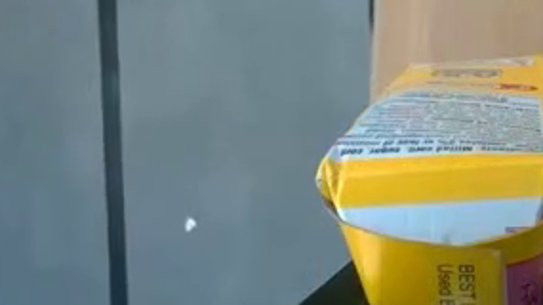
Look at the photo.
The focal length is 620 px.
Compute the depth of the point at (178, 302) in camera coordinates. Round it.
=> About 1.81m
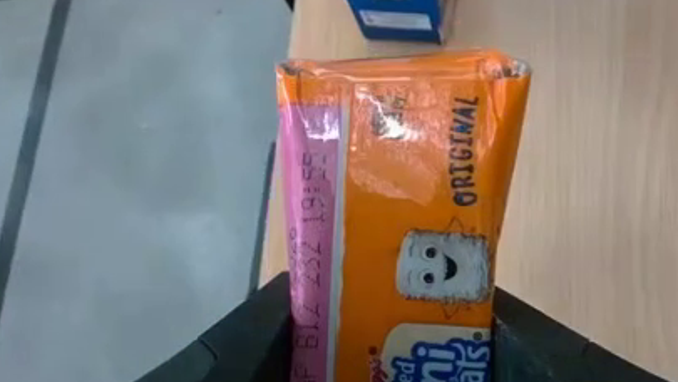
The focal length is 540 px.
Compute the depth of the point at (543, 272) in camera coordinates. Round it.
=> About 0.22m
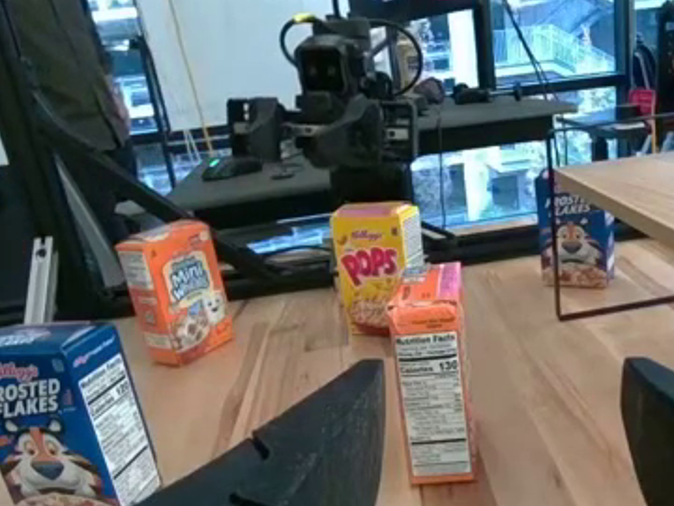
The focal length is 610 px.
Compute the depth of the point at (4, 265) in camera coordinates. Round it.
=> About 2.71m
